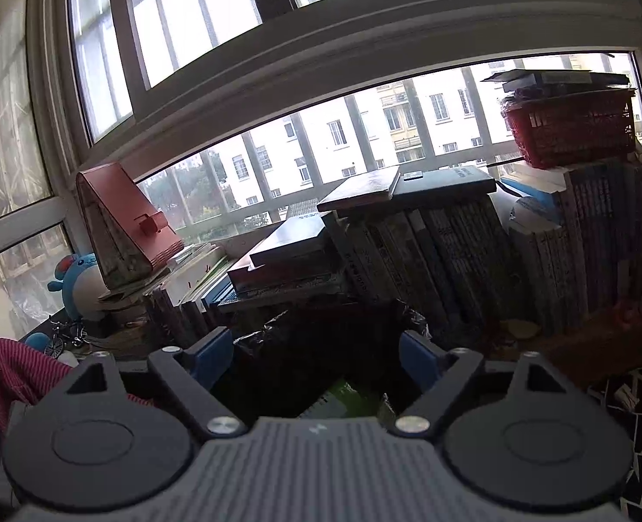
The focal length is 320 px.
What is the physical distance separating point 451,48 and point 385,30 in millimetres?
99

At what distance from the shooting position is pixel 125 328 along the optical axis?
47.5cm

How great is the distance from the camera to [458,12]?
1.071 ft

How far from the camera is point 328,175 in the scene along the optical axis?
23.58 inches

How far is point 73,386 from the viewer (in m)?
0.062

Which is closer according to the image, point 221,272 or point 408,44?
point 408,44

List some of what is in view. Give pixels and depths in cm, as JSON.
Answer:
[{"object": "blue plush toy", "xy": [78, 282], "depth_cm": 55.7}, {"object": "red plastic basket", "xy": [575, 125], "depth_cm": 27.5}]

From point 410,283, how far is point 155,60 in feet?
1.986

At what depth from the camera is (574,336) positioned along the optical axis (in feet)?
1.070

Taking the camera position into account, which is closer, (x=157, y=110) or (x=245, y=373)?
(x=245, y=373)

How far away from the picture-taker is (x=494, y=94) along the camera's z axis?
18.15 inches

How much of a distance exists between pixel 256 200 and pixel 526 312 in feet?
1.759

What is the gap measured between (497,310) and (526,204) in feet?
0.488

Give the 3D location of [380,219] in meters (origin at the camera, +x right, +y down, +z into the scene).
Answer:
(0.073, -0.051, 0.390)

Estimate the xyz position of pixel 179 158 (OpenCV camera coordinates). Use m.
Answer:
(-0.275, -0.199, 0.565)

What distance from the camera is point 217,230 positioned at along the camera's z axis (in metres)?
0.702

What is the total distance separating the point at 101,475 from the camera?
0.036 metres

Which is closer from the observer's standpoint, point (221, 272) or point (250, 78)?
point (250, 78)
